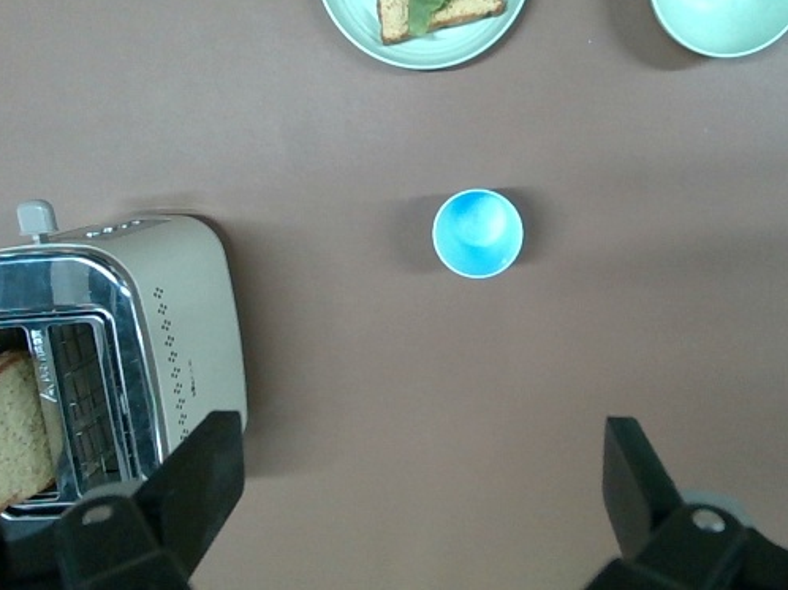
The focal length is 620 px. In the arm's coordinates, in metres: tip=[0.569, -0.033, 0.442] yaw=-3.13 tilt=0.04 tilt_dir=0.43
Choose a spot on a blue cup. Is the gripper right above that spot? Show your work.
Blue cup: pixel (478, 225)
Spot straight below the gripper: (471, 234)
Error right in the image ≈ 0.006 m
Error up in the image ≈ 0.009 m
Image right, in the arm's axes = (cos(yaw), sin(yaw)) = (cos(-3.13), sin(-3.13)) = (-1.000, -0.012)
Image up, in the arm's axes = (-sin(yaw), cos(yaw)) = (0.012, -1.000)
Move = error right × image right + error up × image up = 0.006 × (-1.000, -0.012) + 0.009 × (0.012, -1.000) = (-0.006, -0.009) m
New position = tip + move = (0.569, -0.033) + (-0.006, -0.009) = (0.563, -0.042) m
Distance to move = √((-0.006)² + (-0.009)²) = 0.011 m
Lined up (within 0.02 m)? 0.011 < 0.02, so yes
